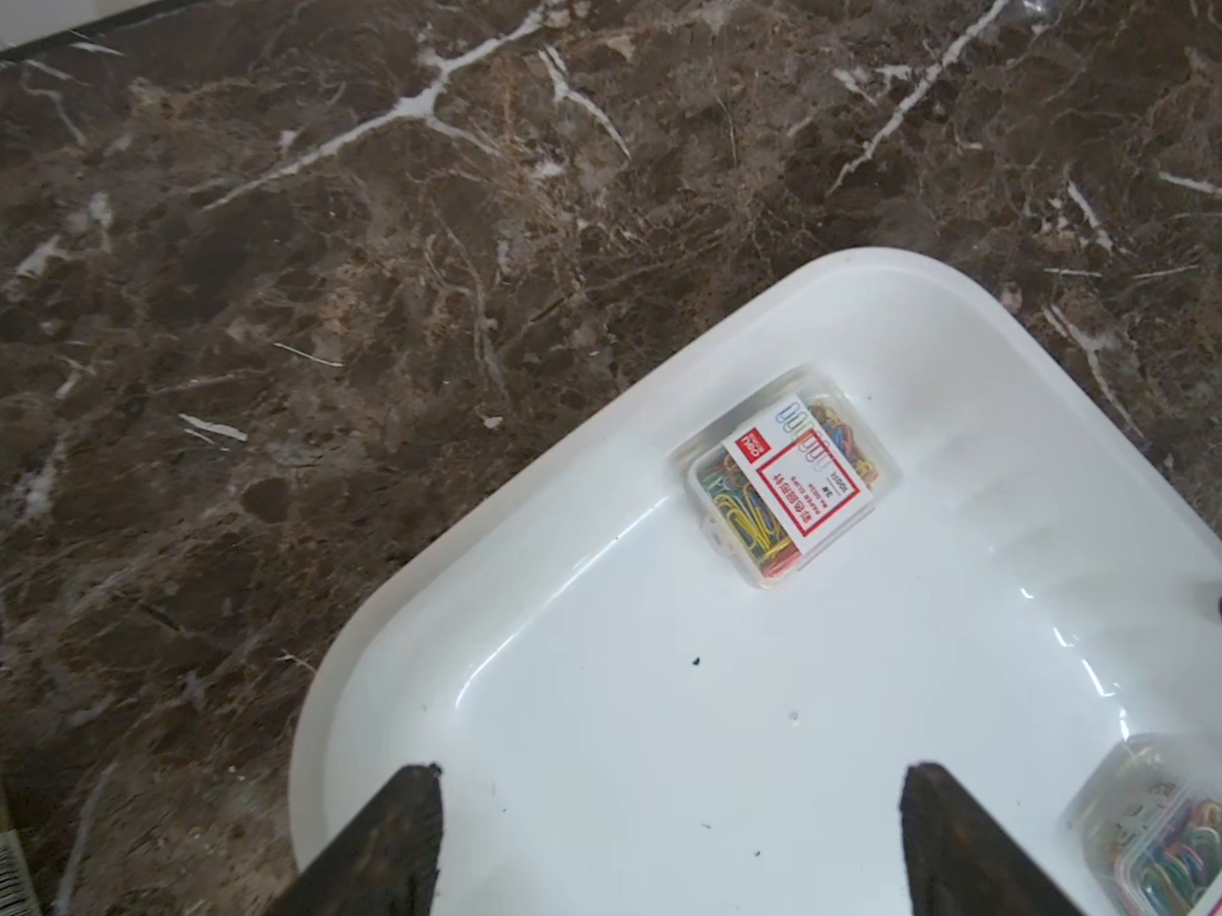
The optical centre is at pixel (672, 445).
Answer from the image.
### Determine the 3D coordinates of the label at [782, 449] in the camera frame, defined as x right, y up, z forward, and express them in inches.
[1.7, 0.0, 9.0]

